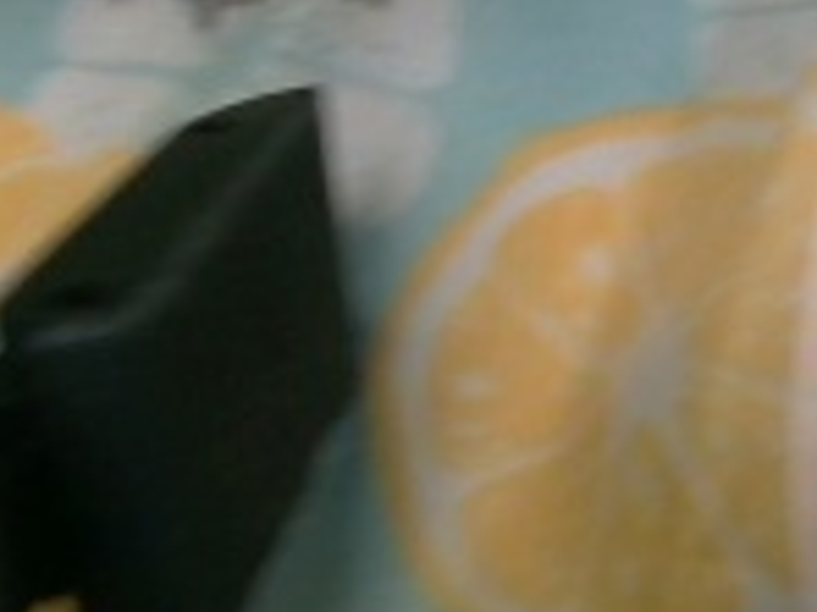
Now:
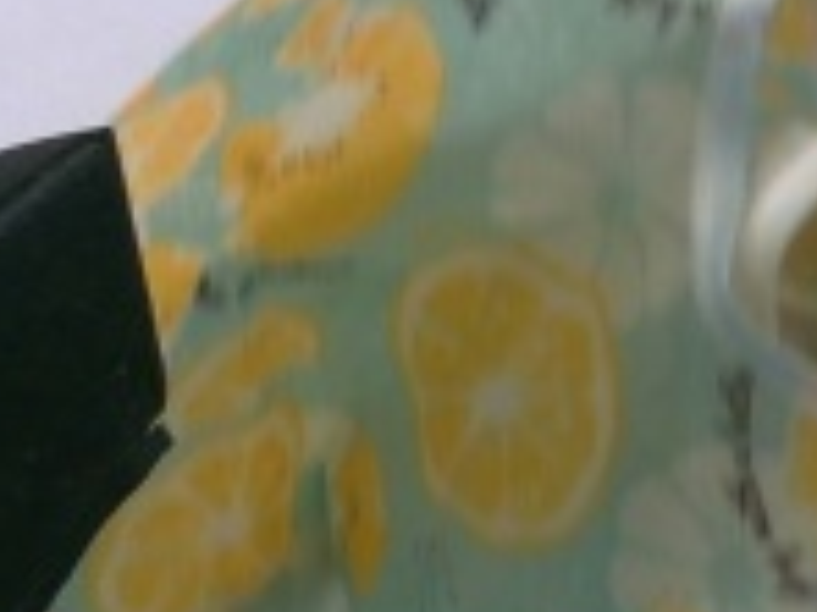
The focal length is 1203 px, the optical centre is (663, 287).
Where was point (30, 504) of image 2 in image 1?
on the gripper
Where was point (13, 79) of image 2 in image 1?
out of view
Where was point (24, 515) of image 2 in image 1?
on the gripper
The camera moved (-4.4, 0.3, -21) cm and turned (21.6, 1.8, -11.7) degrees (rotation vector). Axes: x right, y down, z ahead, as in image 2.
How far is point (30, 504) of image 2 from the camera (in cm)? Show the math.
In image 1: it moves with the camera, so can't triangulate
Estimated depth ≈ 7.3 cm
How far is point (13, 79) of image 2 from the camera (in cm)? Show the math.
In image 1: out of view, so can't triangulate
Estimated depth ≈ 33.1 cm
